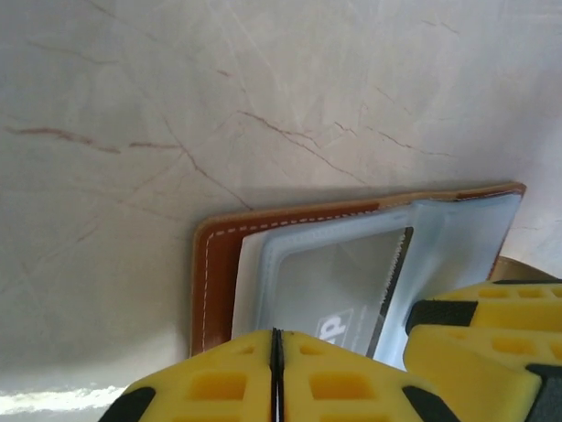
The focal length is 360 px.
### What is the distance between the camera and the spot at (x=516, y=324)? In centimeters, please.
approximately 12.3 centimeters

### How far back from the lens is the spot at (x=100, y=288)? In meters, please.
approximately 0.078 meters

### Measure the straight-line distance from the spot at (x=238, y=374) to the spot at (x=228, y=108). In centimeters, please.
approximately 5.4 centimeters

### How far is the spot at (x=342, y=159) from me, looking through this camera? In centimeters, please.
approximately 10.2 centimeters

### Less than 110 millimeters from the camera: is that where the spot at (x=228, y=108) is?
yep

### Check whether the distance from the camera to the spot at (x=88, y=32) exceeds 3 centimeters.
yep

